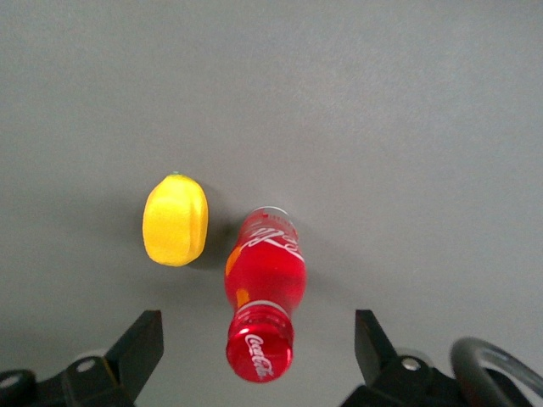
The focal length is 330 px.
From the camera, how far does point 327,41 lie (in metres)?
0.278

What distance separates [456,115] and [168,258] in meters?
0.278

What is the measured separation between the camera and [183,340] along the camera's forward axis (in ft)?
1.064

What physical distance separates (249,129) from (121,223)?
14.6 centimetres

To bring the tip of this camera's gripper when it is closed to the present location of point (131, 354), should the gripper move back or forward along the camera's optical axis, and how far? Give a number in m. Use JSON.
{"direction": "back", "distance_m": 0.041}

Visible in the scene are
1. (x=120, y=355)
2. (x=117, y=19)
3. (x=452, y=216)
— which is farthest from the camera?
(x=452, y=216)

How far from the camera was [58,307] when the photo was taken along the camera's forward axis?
31.4 cm

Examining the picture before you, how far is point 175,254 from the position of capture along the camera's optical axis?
0.257 metres

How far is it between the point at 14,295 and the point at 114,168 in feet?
0.530

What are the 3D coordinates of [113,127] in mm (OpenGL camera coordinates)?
(-143, 67, -286)

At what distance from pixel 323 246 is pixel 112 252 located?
7.84 inches

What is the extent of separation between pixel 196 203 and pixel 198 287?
0.328 feet

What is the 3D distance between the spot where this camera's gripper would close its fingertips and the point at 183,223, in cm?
12.0

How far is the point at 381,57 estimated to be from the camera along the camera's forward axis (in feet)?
0.922

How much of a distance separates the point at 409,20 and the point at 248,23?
13.7 cm

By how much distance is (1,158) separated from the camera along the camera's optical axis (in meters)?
0.289

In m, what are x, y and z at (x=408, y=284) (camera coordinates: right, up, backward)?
(0.131, -0.079, -0.321)

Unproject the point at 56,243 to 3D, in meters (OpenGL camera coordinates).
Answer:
(-0.205, -0.037, -0.303)

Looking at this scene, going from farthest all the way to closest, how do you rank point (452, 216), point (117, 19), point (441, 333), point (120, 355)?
1. point (441, 333)
2. point (452, 216)
3. point (117, 19)
4. point (120, 355)

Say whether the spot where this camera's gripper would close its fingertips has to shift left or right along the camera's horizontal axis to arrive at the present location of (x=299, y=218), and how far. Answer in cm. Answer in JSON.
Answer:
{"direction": "right", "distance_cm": 3.2}

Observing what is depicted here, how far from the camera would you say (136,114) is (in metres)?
0.285

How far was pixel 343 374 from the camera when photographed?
0.336 m

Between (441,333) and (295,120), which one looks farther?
(441,333)

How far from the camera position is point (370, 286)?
0.320m

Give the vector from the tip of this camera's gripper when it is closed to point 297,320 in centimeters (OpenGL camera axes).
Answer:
(3.2, -6.3, -16.9)

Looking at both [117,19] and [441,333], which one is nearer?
[117,19]
